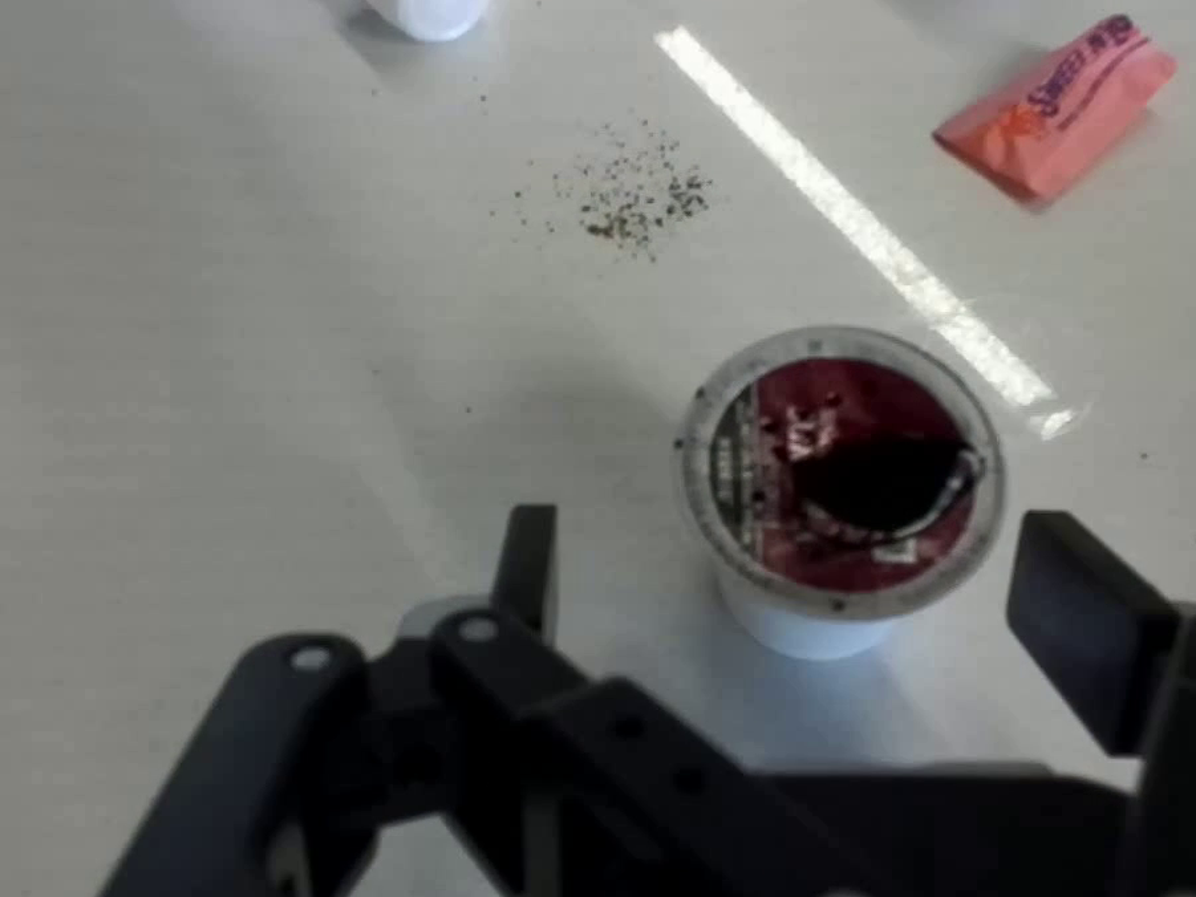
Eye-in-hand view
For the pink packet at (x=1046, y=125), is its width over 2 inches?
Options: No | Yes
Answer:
No
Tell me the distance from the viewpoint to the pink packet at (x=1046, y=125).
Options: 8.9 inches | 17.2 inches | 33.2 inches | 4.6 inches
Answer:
8.9 inches
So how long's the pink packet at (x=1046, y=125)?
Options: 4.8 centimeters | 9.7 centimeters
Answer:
4.8 centimeters
